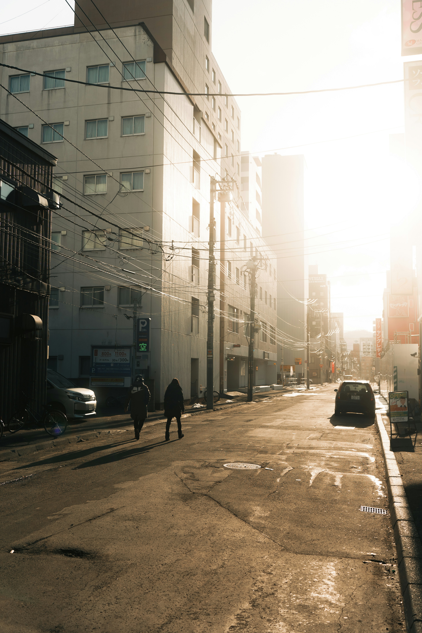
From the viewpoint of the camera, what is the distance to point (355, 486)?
27.8 ft

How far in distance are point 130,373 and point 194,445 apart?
13.8 meters

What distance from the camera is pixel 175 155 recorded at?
97.5 feet

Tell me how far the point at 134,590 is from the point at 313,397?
3955 cm

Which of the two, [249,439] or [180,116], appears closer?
[249,439]

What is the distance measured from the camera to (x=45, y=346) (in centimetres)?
1742

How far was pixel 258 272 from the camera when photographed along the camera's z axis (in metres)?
54.3

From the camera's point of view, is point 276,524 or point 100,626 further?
point 276,524

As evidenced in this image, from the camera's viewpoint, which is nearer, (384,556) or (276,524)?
(384,556)

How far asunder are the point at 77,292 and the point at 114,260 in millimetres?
2809

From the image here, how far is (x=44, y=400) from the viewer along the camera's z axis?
17062 millimetres

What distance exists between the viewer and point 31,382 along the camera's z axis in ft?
54.1

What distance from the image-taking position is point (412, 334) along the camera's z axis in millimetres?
36375

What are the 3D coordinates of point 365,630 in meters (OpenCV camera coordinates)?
(1.12, 2.27, 3.63)

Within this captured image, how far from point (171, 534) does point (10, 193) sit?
44.1 feet

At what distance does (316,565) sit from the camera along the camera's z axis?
4871 mm

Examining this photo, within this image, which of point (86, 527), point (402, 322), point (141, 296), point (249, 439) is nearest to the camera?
point (86, 527)

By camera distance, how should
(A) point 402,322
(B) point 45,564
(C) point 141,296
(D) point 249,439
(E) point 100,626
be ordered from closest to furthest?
(E) point 100,626
(B) point 45,564
(D) point 249,439
(C) point 141,296
(A) point 402,322

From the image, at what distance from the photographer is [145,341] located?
23.2m

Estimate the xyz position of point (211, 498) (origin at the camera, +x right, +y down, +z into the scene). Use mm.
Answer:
(7, 2678, 7344)

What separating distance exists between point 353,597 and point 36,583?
2710 millimetres

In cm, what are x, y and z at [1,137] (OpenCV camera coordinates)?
(-647, -555, 1548)

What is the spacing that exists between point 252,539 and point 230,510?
1.16 m
